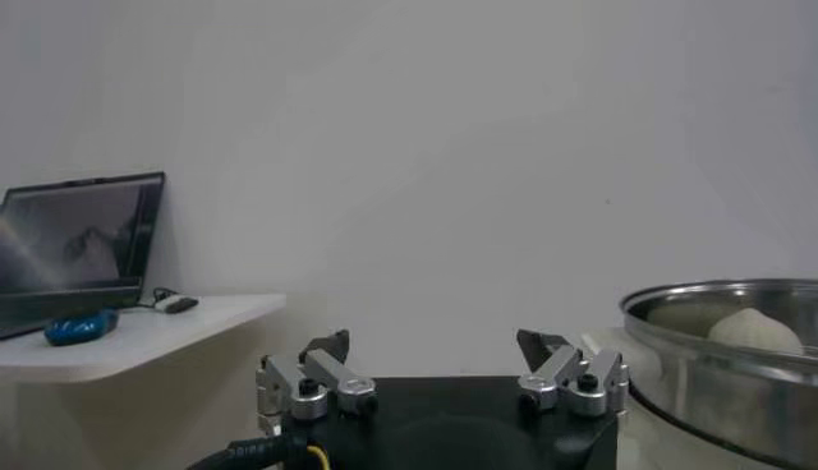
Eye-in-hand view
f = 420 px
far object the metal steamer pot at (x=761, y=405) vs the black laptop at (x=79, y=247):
the black laptop
